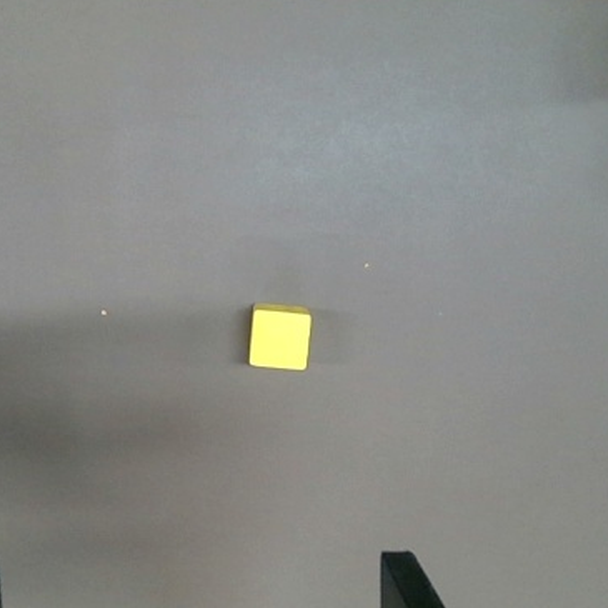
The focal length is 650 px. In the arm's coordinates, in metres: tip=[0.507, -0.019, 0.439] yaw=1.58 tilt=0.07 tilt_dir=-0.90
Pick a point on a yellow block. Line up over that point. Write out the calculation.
Yellow block: at (280, 338)
Where the gripper would land: (243, 319)
Gap right in the image ≈ 0.033 m
Gap up in the image ≈ -0.011 m
Image right, in the arm's axes = (cos(yaw), sin(yaw)) = (cos(1.58), sin(1.58)) = (-0.009, 1.000)
Image up, in the arm's axes = (-sin(yaw), cos(yaw)) = (-1.000, -0.009)
Move = gap right × image right + gap up × image up = 0.033 × (-0.009, 1.000) + (-0.011) × (-1.000, -0.009) = (0.011, 0.033) m
Target = tip + move = (0.507, -0.019) + (0.011, 0.033) = (0.518, 0.014) m
Distance to move = √(0.011² + 0.033²) = 0.035 m
Lined up before moving (within 0.02 m)? 0.035 ≥ 0.02, so no
